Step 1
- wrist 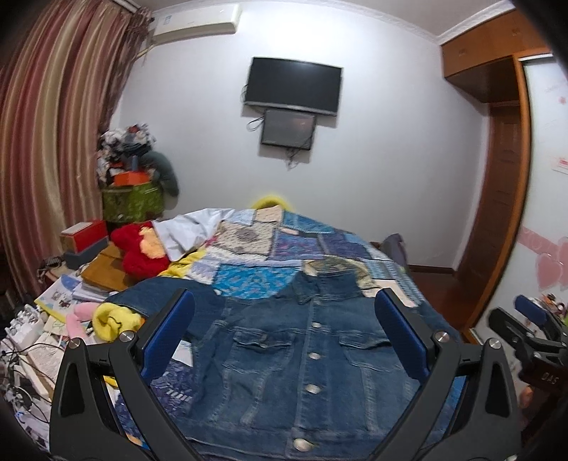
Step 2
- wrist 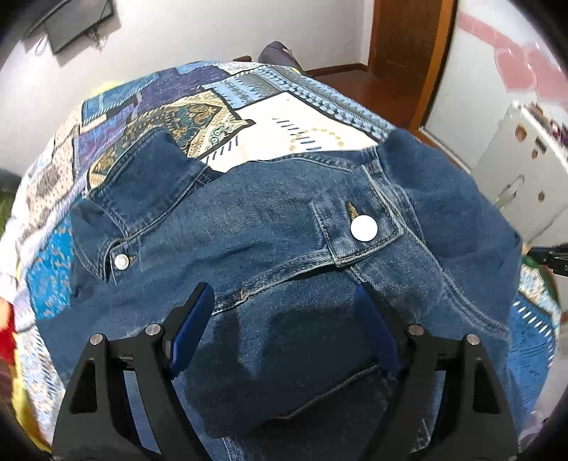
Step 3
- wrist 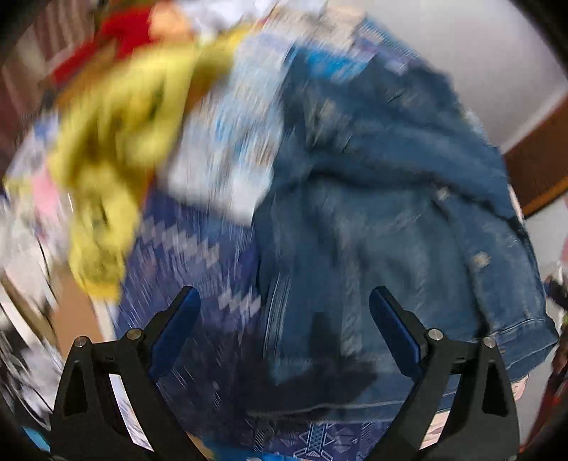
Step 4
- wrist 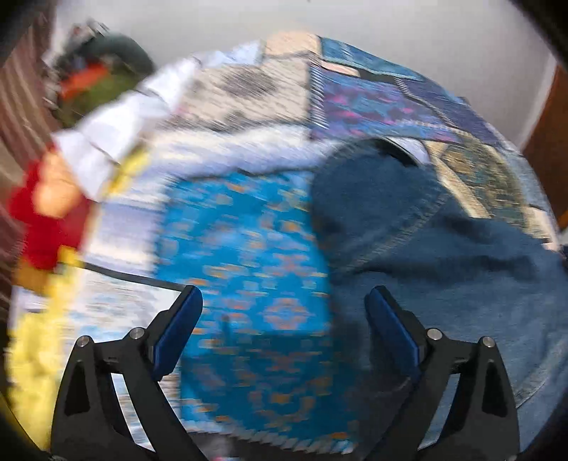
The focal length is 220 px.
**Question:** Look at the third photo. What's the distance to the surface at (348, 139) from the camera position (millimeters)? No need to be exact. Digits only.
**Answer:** 237

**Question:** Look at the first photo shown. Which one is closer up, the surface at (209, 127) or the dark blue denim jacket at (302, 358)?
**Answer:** dark blue denim jacket at (302, 358)

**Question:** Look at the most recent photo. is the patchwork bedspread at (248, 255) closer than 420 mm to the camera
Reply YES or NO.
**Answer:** YES

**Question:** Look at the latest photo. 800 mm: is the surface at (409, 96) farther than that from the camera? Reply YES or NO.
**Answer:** NO

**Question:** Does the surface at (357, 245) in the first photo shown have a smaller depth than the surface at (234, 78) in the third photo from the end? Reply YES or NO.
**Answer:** NO

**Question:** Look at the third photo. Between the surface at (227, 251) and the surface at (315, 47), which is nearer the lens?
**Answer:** surface at (227, 251)

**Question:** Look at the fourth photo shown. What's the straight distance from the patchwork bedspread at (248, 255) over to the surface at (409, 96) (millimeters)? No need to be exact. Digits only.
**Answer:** 432

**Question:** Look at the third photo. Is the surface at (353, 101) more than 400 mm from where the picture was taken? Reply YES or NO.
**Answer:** NO

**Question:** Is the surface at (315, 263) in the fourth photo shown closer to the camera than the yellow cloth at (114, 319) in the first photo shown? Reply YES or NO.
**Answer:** YES

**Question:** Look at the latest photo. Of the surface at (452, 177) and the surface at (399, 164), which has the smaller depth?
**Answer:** surface at (399, 164)

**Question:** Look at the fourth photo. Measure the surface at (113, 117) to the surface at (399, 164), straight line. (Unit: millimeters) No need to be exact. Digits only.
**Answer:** 484

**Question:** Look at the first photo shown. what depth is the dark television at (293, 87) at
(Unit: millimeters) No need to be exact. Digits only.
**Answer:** 1449

